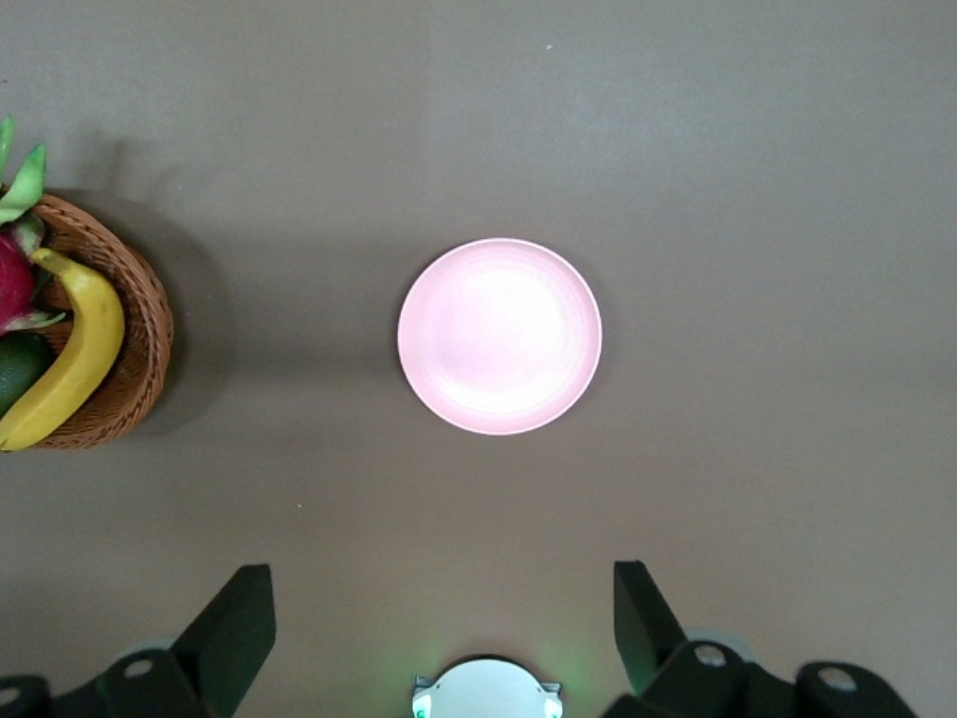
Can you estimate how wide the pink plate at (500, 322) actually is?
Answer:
about 7.6 inches
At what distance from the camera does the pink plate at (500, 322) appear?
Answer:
about 22.0 inches
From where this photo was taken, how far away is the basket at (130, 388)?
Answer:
about 21.8 inches
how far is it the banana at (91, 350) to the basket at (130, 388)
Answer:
about 2.0 inches
